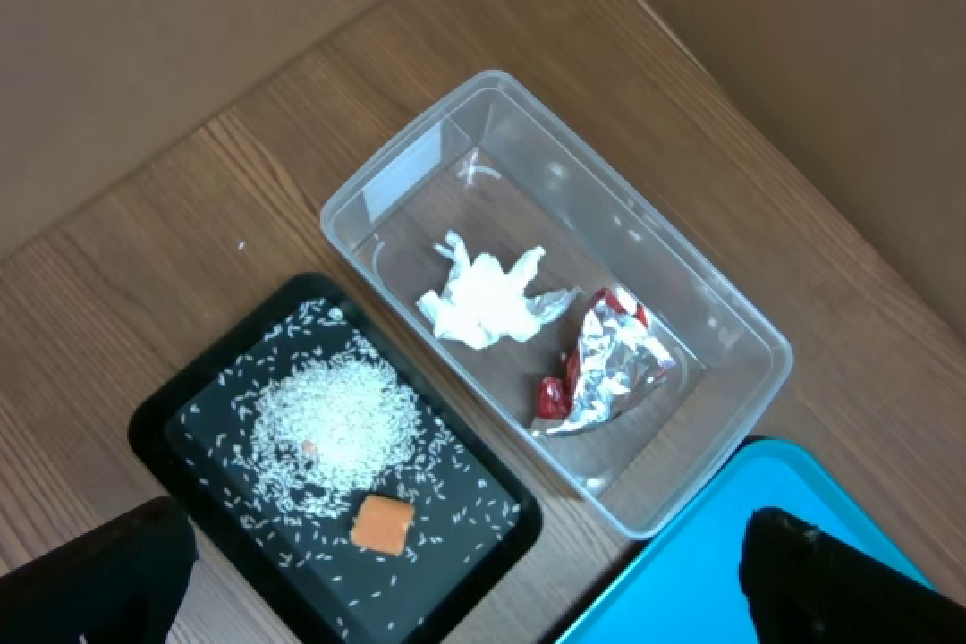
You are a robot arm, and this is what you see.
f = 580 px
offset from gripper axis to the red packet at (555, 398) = Right 0.066 meters, down 0.174 meters.
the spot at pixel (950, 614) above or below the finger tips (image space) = Below.
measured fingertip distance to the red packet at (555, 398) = 0.356 meters.
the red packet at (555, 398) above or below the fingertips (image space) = Above.
